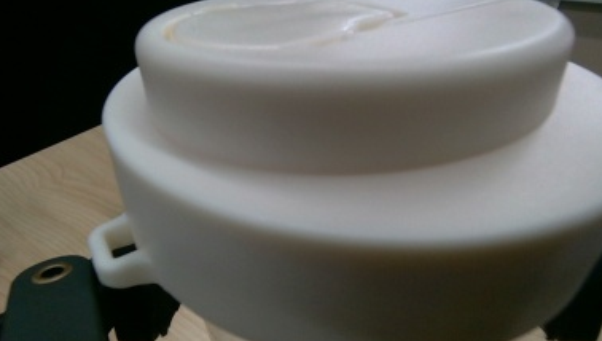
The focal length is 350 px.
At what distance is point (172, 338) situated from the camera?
269 millimetres

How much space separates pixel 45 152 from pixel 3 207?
116 millimetres

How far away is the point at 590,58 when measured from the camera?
0.99 meters

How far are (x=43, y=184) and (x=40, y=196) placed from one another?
0.089ft

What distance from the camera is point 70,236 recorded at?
360 mm

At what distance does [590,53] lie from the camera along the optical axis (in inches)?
38.75

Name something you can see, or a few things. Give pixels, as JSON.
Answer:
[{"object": "wide stepped lid", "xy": [357, 131]}]

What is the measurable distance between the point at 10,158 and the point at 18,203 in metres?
0.24

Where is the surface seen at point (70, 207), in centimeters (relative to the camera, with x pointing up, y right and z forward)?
(-4.2, -25.8, 39.5)

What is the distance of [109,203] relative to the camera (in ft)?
1.31

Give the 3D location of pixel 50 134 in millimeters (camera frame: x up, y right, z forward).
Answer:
(62, -429, 601)

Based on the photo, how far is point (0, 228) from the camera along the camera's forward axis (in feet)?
1.23

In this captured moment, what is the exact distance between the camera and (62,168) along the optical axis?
0.46 meters

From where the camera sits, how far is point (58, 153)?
487 mm
